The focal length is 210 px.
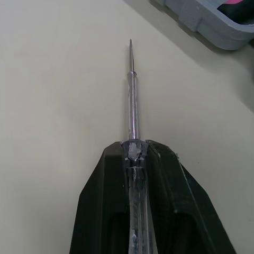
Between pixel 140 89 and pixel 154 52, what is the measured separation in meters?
0.025

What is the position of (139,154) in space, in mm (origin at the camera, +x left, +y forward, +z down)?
(-5, 92, 12)

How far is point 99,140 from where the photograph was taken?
102 mm

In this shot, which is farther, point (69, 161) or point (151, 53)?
point (151, 53)

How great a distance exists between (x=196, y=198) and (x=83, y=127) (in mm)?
61

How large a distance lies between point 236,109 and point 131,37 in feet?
0.227

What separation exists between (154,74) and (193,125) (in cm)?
3.4

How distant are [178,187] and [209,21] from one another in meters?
0.088

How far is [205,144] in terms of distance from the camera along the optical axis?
0.104 meters

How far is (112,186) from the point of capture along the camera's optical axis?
0.210ft

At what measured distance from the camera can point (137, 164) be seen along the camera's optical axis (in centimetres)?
9.1

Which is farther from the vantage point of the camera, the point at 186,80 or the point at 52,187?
the point at 186,80

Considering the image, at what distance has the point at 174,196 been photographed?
6.2 centimetres

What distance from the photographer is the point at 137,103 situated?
10.8cm

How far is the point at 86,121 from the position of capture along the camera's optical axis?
0.340 ft

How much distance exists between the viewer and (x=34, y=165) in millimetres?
95

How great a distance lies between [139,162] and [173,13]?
0.096m

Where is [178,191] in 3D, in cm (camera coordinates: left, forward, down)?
(-1.5, 6.3, 1.9)

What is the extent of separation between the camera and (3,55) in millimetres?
111

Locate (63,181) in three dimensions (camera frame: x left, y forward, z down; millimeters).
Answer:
(29, 94, 25)
